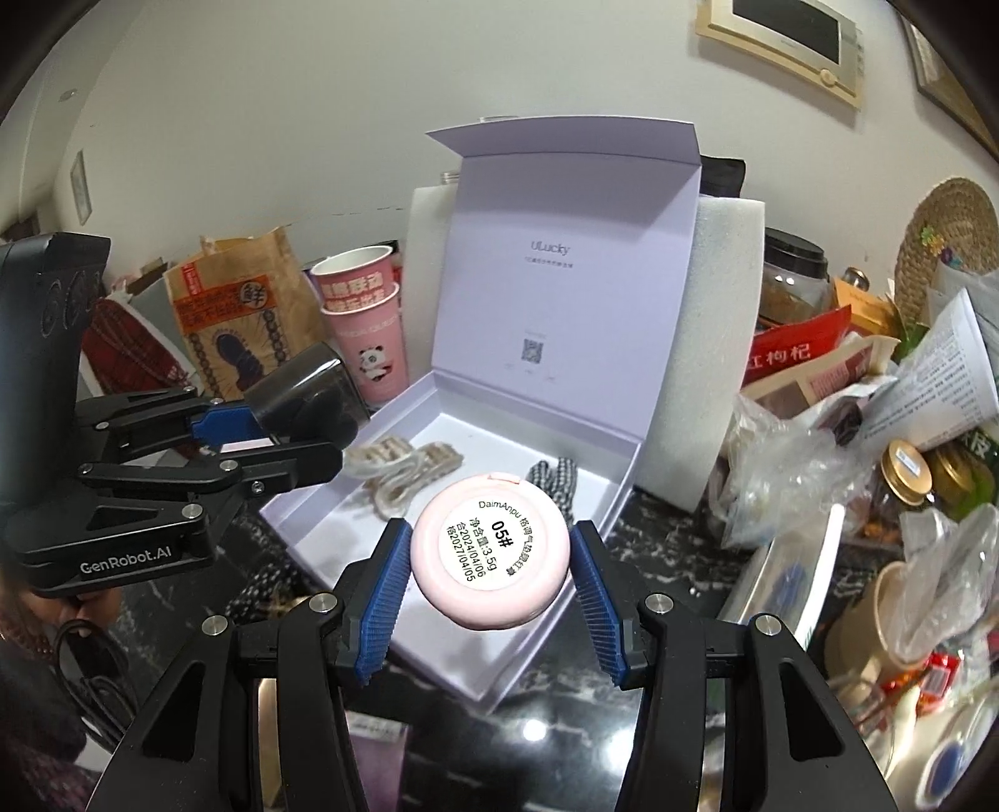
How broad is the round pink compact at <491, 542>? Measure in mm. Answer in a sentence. A grasp on the round pink compact at <491, 542> requires a jaw opening of about 46 mm.
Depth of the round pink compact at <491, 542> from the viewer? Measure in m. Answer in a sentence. The round pink compact at <491, 542> is at a depth of 0.108 m.
